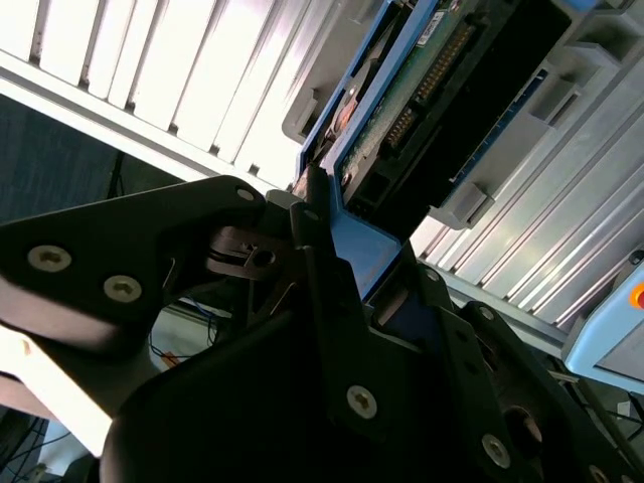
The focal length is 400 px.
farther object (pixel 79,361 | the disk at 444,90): The disk at 444,90
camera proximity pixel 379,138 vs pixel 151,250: Pixel 151,250
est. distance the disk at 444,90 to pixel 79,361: 0.111 m
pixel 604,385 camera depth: 1.740 m
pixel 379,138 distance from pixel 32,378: 0.109 m
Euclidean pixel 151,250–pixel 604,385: 2.199 m
